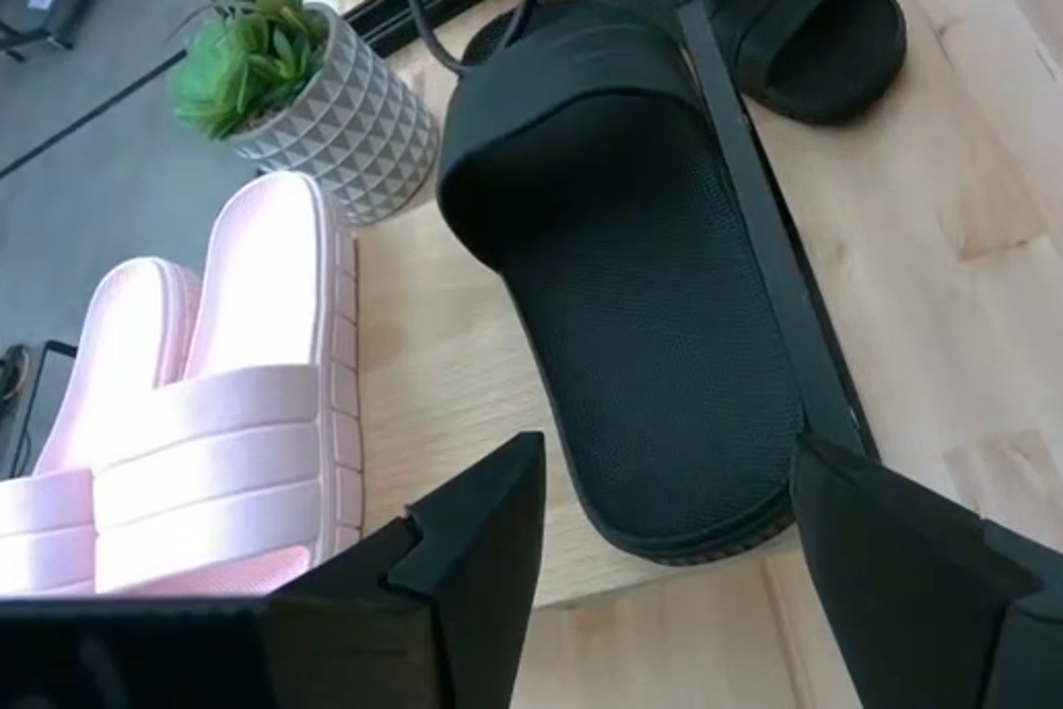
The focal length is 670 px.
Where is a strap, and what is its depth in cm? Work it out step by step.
Pixel: (596, 52)
Opposite edges: (440, 193), (656, 27)
Size in the image = sqrt((656 - 440)**2 + (193 - 27)**2) = 272 px
Real size ~ 10.4 cm
Distance = focal length * real size / size in the image = 670 * 10.4 / 272 = 25.6 cm
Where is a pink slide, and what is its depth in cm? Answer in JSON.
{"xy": [23, 526], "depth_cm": 26.5}
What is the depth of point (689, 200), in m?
0.25
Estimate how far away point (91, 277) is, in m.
2.42
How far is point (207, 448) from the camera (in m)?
0.24
